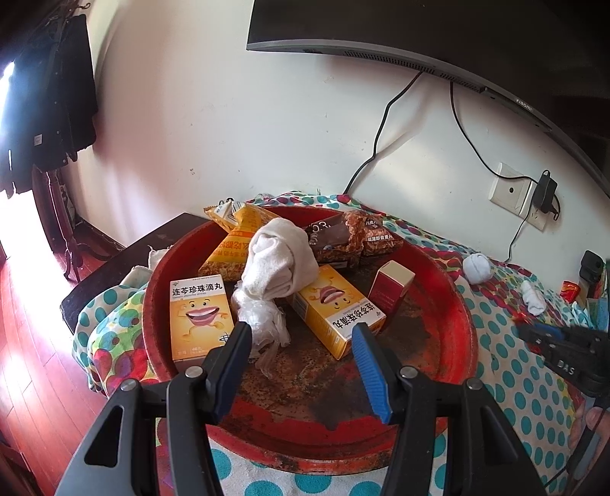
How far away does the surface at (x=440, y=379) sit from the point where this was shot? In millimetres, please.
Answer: 173 mm
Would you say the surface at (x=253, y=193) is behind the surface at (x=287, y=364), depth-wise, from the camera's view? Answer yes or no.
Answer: yes
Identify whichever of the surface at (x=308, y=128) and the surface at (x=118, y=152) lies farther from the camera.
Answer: the surface at (x=118, y=152)
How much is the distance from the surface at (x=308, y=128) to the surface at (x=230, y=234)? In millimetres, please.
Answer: 336 mm
